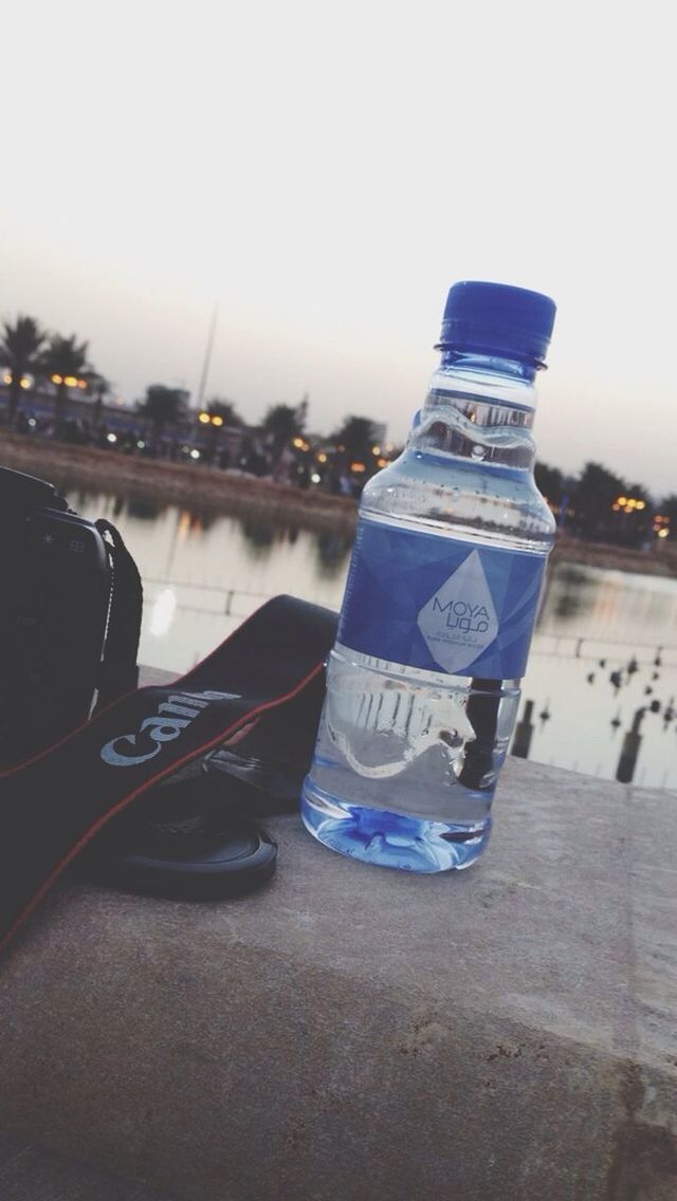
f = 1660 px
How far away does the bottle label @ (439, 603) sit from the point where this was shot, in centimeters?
The camera is 42.2 centimeters from the bottle label @ (439, 603).
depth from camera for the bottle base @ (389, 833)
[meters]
I'd say 0.466 meters.
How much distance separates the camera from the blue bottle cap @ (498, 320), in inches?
It's roughly 16.8 inches from the lens.
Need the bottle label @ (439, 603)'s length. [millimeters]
That's around 48 millimeters.
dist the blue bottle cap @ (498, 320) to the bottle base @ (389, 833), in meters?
My estimate is 0.145 meters.
